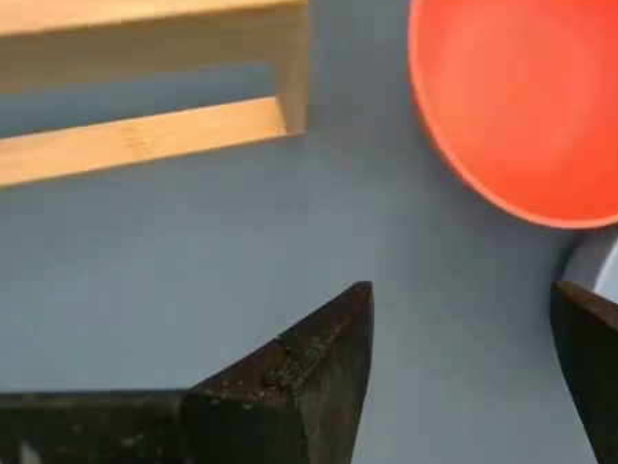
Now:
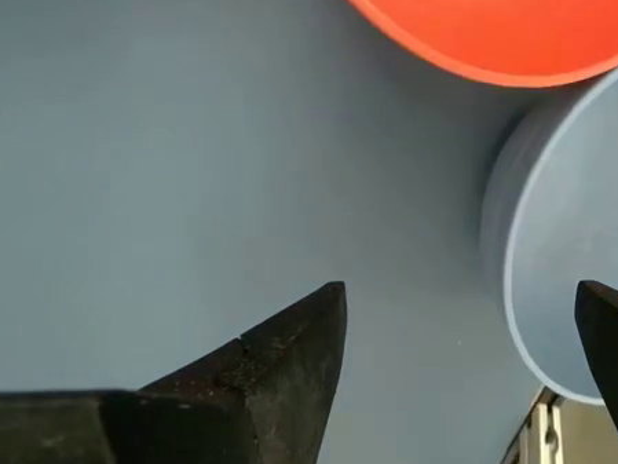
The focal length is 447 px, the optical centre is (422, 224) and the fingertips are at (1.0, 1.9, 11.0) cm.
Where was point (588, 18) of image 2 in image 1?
[617, 175]
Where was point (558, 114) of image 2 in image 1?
[607, 244]
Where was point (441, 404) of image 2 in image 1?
out of view
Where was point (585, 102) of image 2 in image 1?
out of view
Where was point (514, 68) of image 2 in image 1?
[567, 215]
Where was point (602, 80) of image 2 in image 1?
out of view
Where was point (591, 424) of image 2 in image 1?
out of view
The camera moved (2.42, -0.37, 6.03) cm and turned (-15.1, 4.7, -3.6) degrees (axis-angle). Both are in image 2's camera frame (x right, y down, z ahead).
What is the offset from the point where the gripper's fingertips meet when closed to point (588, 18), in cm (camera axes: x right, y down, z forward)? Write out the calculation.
In image 1: (617, 175)
Lens distortion: small
Without the rotation = (617, 175) rotated by (15.1, -4.7, 3.6) degrees = (592, 65)
Disparity in y = 65 - 18 = 47 px
Pixels from centre = 65 - 224 = -159 px
Depth = (focal length × move down - pixels from centre × move ahead) / disparity = (447 × (-0.37) - (-159) × 6.03) / 47 = (-165.39 - (-958.77)) / 47 = 793.38 / 47 = 16.9 cm
Right of the camera ≈ 6.4 cm
Down from the camera ≈ -7.9 cm
Offset = (right, down, depth) - fingertips = (6.4, -7.9, 16.9) - (1.0, 1.9, 11.0) = (5.4, -9.8, 5.9) cm
Between the fingers? no
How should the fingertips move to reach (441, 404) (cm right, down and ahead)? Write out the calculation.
In image 1: out of view, so can't triangulate
Depth by eye ≈ 25.5 cm
Right of the camera = (x - centre x) × depth / focal length = (441 - 422) × 25.5 / 447 = 1.1 cm
Down from the camera = (y - centre y) × depth / focal length = (404 - 224) × 25.5 / 447 = 10.3 cm
Offset = (right, down, depth) - fingertips = (1.1, 10.3, 25.5) - (1.0, 1.9, 11.0) = (0.1, 8.4, 14.5) cm
Between the fingers? no
